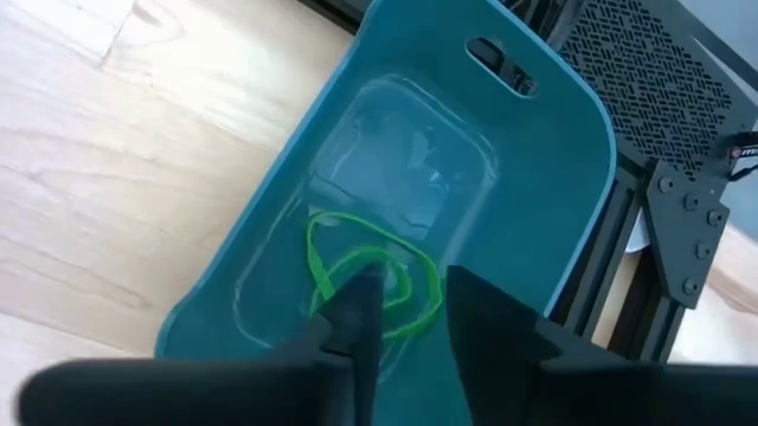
Question: how far from the corner teal basket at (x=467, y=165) are the gripper tips right now
In metres, please. Leave out the unit.
Answer: 0.088

